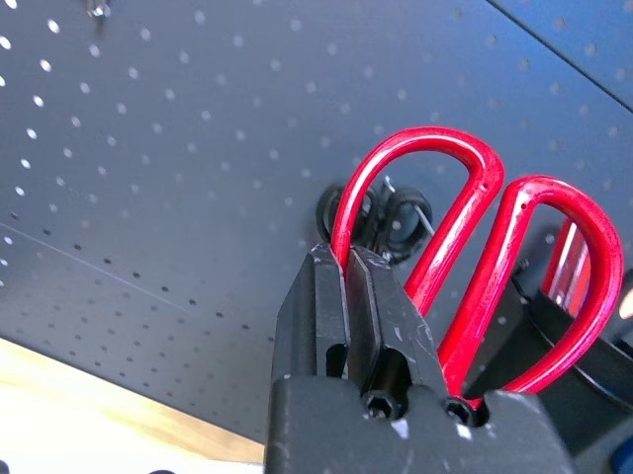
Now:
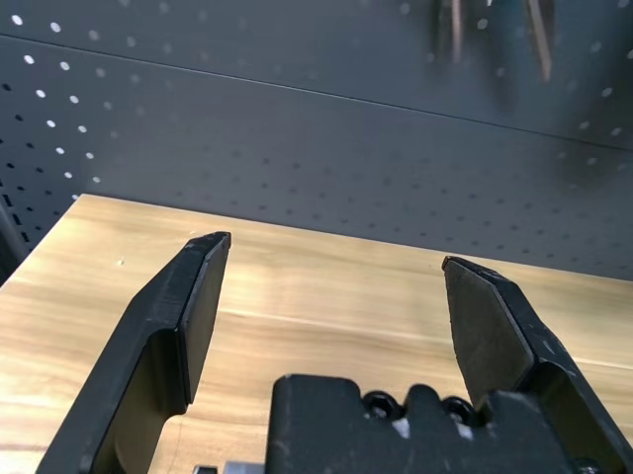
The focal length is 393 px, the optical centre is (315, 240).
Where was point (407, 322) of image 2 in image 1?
out of view
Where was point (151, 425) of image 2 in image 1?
on the gripper
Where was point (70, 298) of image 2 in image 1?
out of view
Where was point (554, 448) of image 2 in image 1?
on the gripper
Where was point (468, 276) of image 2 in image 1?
on the gripper
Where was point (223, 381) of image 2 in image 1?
out of view
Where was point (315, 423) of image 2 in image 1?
on the gripper
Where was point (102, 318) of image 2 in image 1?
out of view
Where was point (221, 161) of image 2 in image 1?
[125, 346]
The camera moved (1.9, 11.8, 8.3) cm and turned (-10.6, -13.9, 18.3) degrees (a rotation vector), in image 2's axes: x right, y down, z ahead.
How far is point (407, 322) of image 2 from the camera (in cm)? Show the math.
Match in image 1: out of view, so can't triangulate
Depth ≈ 26.5 cm
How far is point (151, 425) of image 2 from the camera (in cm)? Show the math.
Match in image 1: it moves with the camera, so can't triangulate
Depth ≈ 7.8 cm
